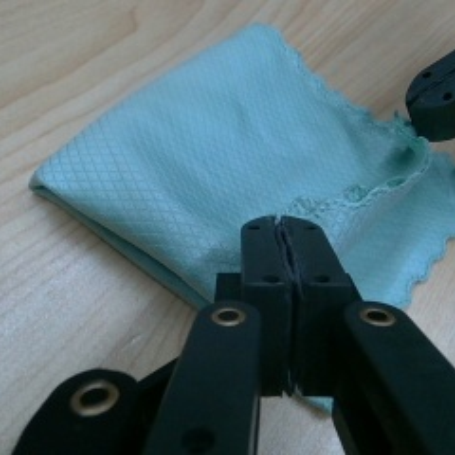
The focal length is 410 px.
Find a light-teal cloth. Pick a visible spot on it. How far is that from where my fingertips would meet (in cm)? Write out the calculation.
Where the fingertips would meet: at (272, 255), depth: about 11.4 cm
Light-teal cloth: at (236, 145), depth: about 15.6 cm
Forward = object depth - fingertip depth = 15.6 - 11.4 = 4.2 cm
Right of the fingertips: about -1.0 cm
Down from the fingertips: about -3.9 cm
Total distance = sqrt(forward^2 + right^2 + down^2) = sqrt(4.2^2 + (-1.0)^2 + (-3.9)^2) = 5.8 cm
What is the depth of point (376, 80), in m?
0.209
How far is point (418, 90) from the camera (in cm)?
15.0
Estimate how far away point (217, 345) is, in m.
0.066
